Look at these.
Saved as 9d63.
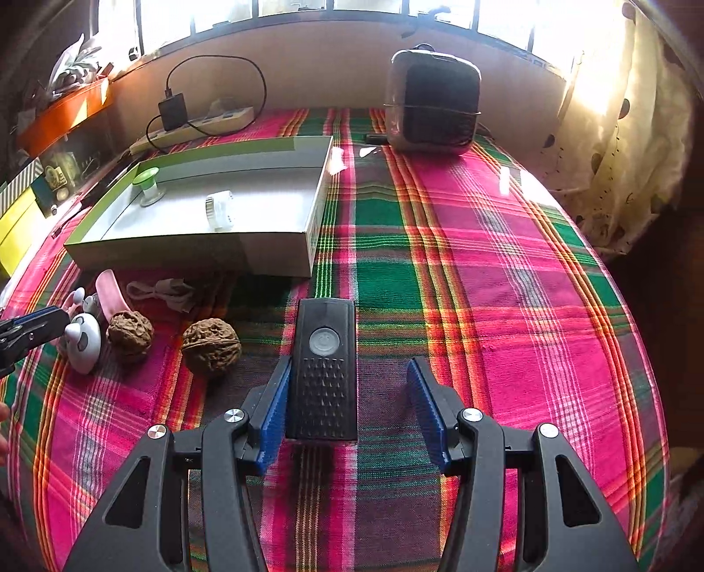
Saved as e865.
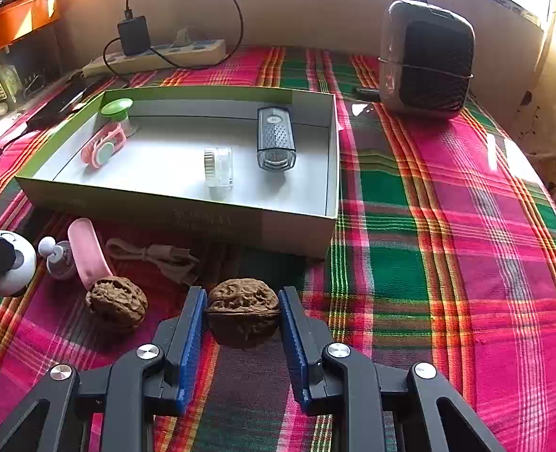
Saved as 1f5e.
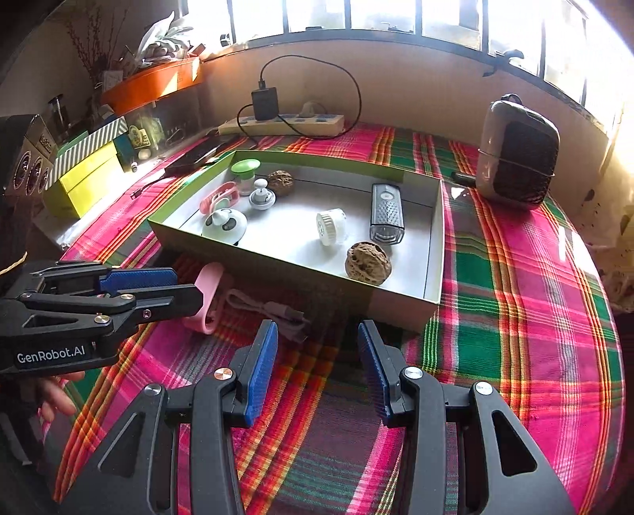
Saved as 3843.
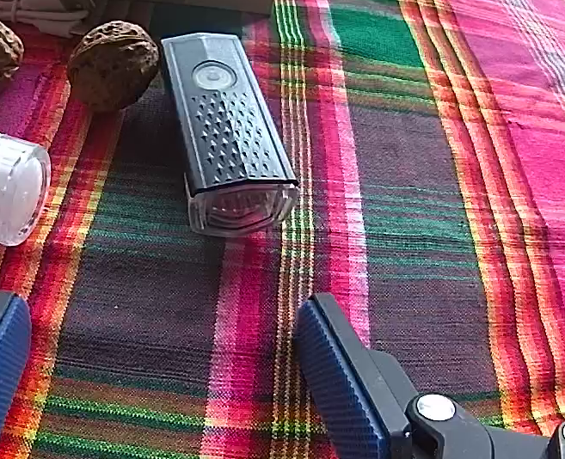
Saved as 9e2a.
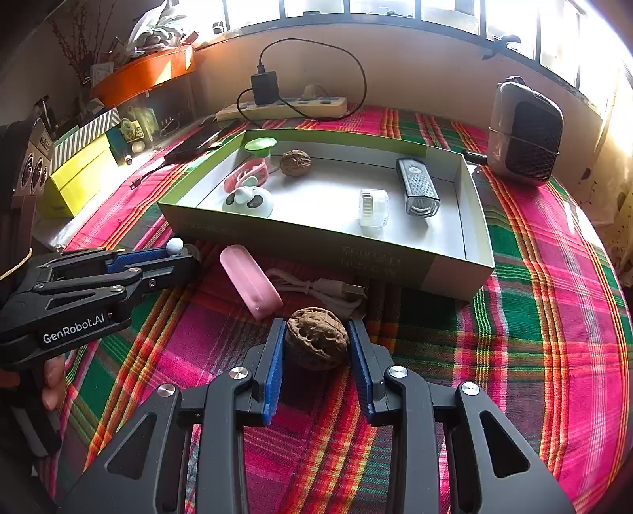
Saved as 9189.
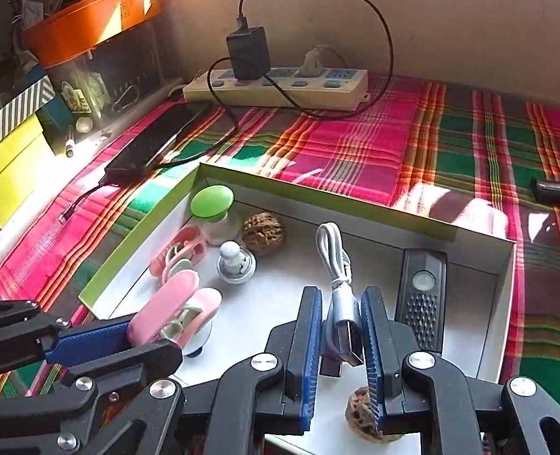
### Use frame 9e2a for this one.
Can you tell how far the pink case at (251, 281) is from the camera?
I'd say 126 mm.

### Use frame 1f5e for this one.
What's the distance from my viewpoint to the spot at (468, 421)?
That's 57 mm.

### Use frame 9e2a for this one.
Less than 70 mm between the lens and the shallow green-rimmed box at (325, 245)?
nope

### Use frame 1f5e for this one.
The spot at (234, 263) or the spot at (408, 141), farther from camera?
Looks like the spot at (408, 141).

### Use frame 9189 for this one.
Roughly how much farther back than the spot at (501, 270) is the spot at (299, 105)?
The gap is 205 mm.

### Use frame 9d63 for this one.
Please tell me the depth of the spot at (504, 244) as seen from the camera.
Its depth is about 189 mm.

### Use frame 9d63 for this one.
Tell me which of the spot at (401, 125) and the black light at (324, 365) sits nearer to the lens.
the black light at (324, 365)

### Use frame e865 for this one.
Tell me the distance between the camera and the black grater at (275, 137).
It's about 204 mm away.

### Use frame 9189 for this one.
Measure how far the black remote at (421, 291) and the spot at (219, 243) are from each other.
approx 147 mm

